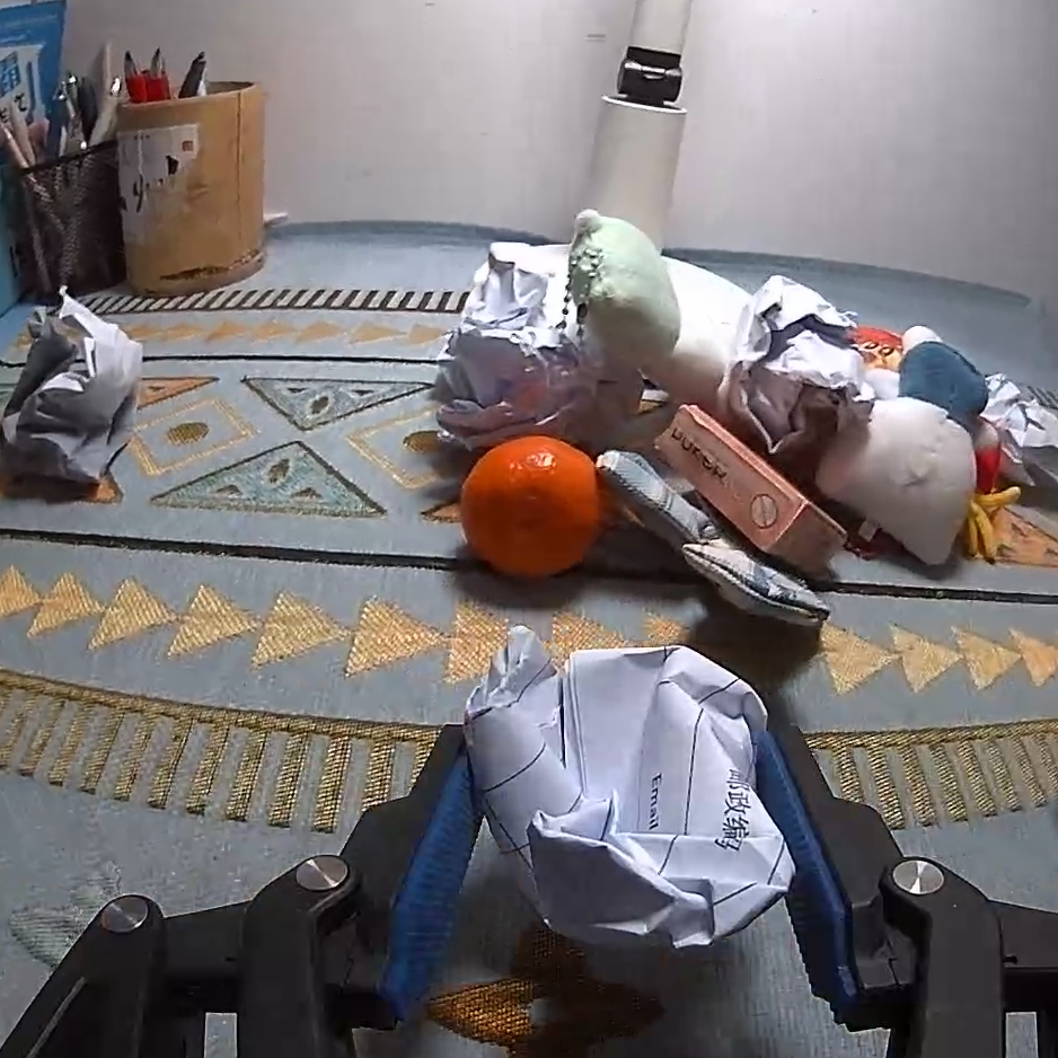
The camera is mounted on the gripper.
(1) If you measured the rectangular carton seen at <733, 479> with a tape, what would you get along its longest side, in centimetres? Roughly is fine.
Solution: 7
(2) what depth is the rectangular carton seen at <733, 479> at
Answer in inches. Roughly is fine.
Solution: 8
